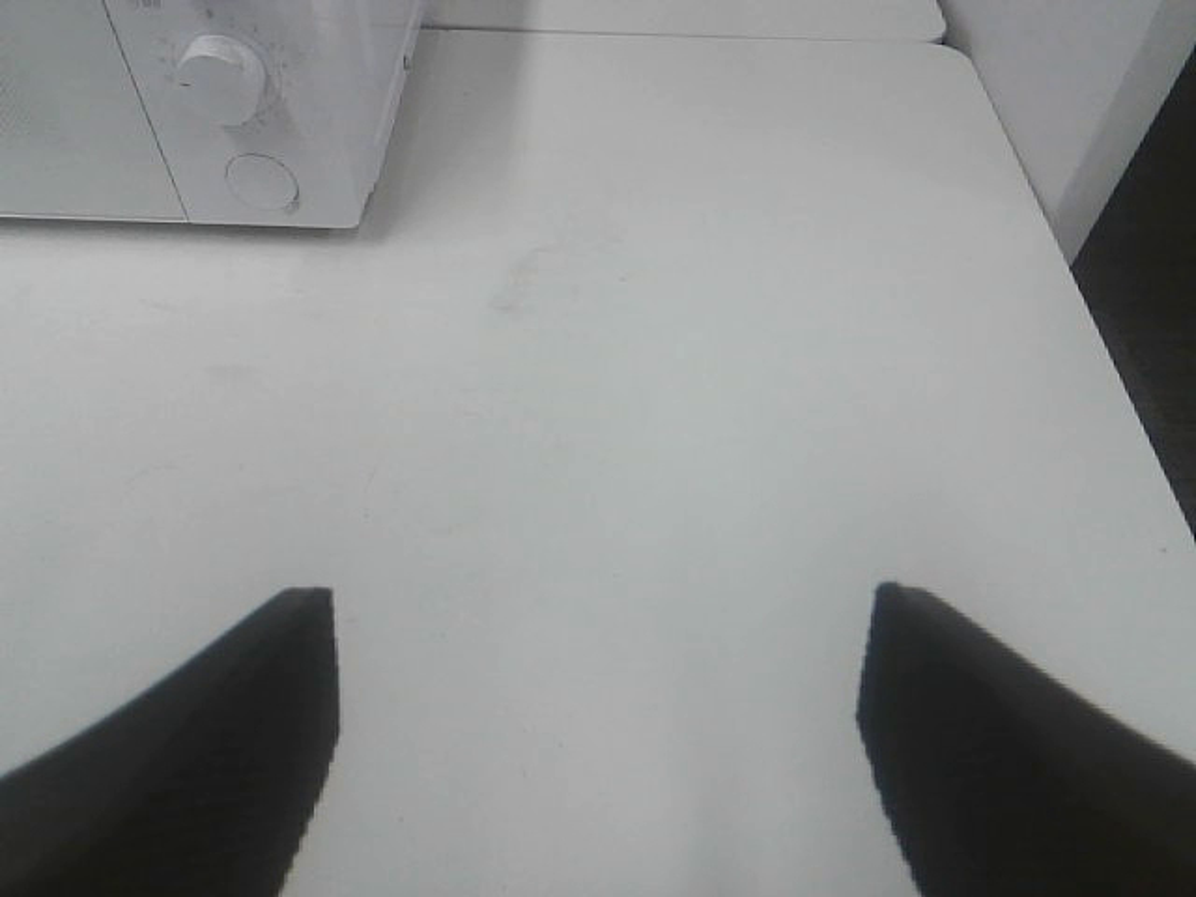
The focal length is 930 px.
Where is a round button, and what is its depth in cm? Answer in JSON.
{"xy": [264, 182], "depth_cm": 48.8}
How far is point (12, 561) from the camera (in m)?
0.394
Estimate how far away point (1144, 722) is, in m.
0.358
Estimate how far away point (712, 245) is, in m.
0.534
